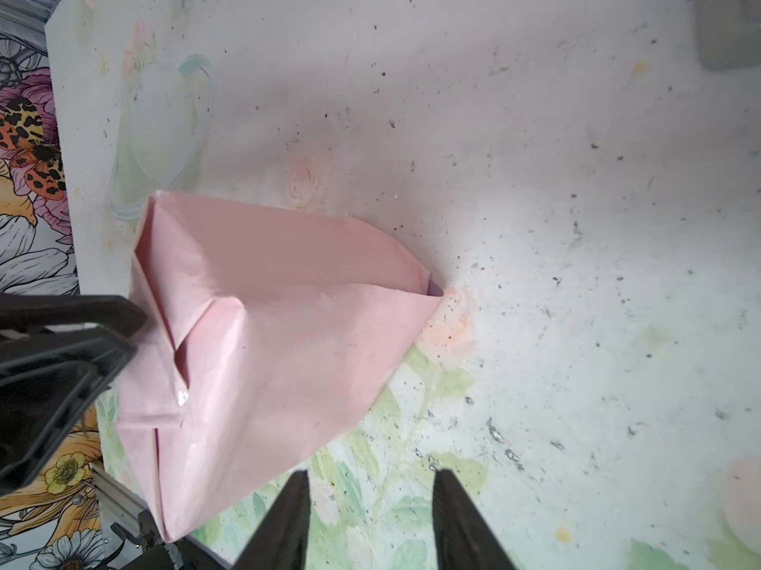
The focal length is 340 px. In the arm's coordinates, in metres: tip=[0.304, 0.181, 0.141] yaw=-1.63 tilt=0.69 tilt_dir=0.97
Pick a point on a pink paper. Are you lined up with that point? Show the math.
Pink paper: at (288, 305)
Going straight down, the gripper lands at: (493, 361)
Error right in the picture: about -0.048 m
Error up in the picture: about 0.042 m
Picture right, in the arm's axes = (cos(yaw), sin(yaw)) = (cos(-1.63), sin(-1.63)) = (-0.059, -0.998)
Picture up, in the arm's axes = (-sin(yaw), cos(yaw)) = (0.998, -0.059)
Move = error right * picture right + error up * picture up = -0.048 * (-0.059, -0.998) + 0.042 * (0.998, -0.059) = (0.045, 0.045) m
New position = tip + move = (0.304, 0.181) + (0.045, 0.045) = (0.349, 0.226) m
Length of the move = sqrt(0.045^2 + 0.045^2) = 0.064 m
Lined up (within 0.02 m)? 0.064 >= 0.02, so no
